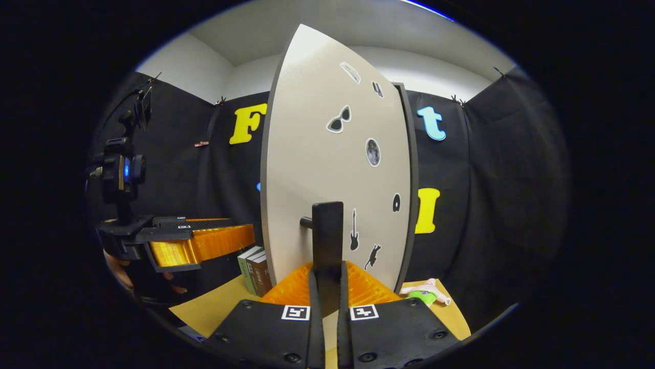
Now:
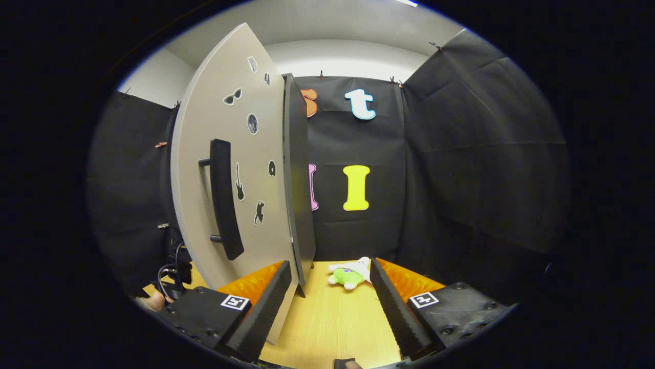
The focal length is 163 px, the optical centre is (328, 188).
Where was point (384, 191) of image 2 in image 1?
[448, 215]
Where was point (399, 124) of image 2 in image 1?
[464, 147]
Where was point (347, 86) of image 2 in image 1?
[417, 102]
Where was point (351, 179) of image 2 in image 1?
[423, 202]
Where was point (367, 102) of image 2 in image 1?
[437, 122]
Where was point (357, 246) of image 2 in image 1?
[416, 268]
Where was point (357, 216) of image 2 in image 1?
[422, 239]
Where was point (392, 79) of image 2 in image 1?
[453, 97]
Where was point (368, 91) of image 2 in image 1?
[436, 109]
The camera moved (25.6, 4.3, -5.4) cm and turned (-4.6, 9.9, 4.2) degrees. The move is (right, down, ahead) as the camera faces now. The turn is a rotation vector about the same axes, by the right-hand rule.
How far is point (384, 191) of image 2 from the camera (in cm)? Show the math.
In image 1: (448, 215)
Lens distortion: too large to triangulate
Depth ≈ 97.9 cm
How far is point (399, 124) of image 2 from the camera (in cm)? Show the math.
In image 1: (464, 147)
Lens distortion: too large to triangulate
Depth ≈ 92.1 cm
